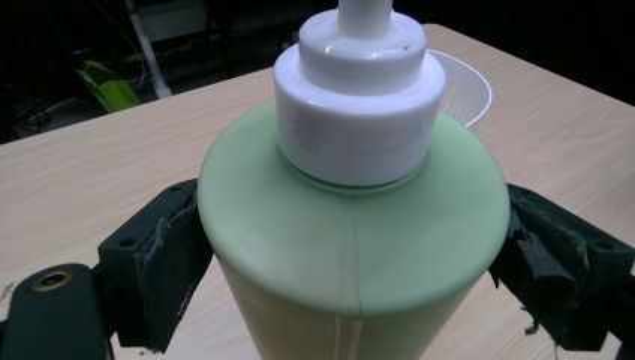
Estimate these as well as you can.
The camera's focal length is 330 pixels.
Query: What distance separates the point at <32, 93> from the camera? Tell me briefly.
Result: Around 1.473 m.
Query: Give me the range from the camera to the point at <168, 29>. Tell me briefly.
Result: Around 1.471 m.
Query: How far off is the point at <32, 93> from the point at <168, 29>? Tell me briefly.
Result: They're about 0.690 m apart.
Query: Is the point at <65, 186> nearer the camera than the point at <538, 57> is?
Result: Yes
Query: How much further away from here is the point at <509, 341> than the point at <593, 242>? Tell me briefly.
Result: The gap is 0.162 m.
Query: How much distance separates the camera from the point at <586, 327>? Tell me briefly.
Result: Roughly 0.065 m from the viewpoint.
